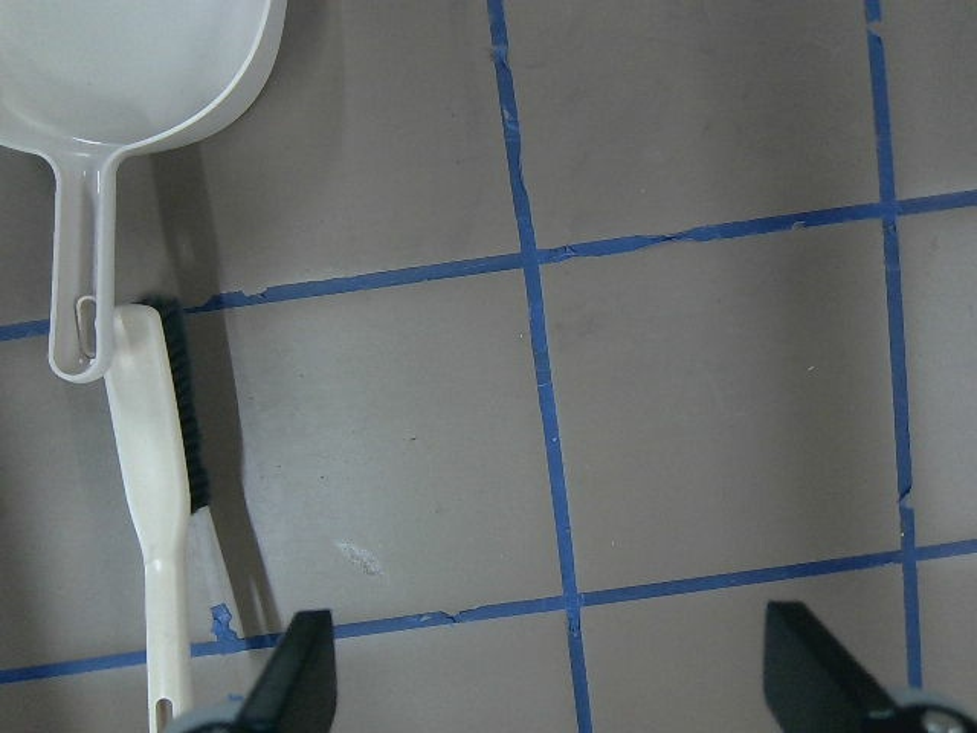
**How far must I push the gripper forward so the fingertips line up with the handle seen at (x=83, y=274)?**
About 0.248 m

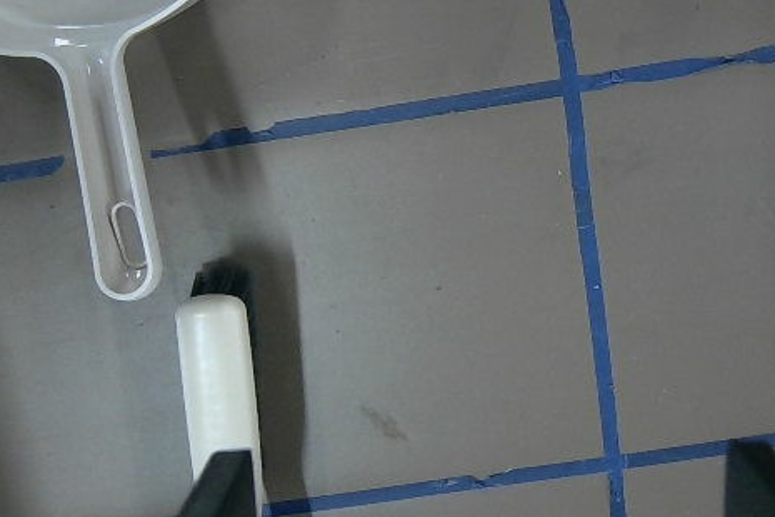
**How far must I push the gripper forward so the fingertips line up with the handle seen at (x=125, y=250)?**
About 0.228 m

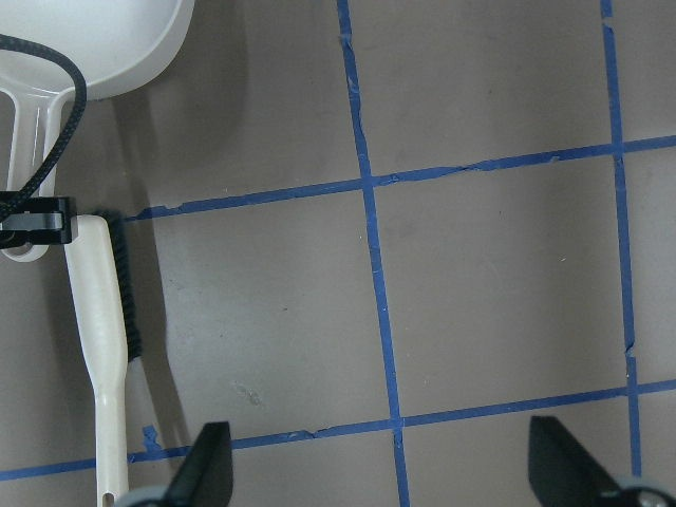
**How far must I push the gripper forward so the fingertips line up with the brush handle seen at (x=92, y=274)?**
About 0.259 m

